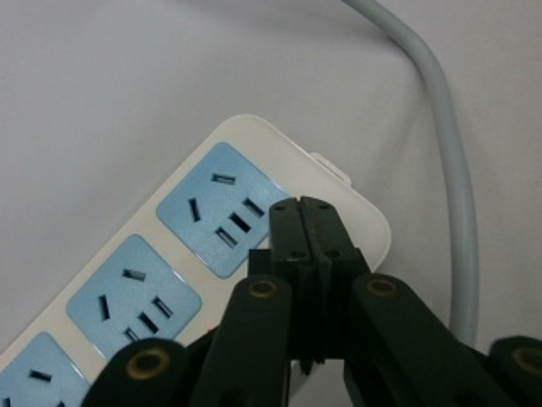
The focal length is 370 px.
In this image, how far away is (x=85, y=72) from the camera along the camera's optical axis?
0.592 ft

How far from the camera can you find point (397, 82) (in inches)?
6.29

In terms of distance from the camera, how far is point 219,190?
0.124m

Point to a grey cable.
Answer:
(454, 178)

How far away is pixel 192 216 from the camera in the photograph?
0.122 m

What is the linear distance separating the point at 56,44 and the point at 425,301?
0.692 ft

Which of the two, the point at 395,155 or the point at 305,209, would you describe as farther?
the point at 395,155

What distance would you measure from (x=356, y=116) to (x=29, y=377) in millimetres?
152

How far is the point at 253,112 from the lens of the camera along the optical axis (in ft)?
0.538

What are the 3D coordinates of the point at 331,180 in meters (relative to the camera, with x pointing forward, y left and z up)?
(0.122, -0.020, 0.008)

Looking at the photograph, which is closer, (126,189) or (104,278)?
(104,278)

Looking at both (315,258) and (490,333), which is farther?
(490,333)

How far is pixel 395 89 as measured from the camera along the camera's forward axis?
0.159m

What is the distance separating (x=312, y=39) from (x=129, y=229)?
0.117 m

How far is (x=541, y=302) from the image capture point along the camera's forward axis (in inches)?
5.17

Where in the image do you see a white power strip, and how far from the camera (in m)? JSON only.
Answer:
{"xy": [166, 255], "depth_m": 0.120}

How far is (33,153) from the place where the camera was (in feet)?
0.564

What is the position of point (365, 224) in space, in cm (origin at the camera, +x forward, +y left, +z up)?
(11.7, -3.0, -0.7)

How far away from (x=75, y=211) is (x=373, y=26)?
159mm
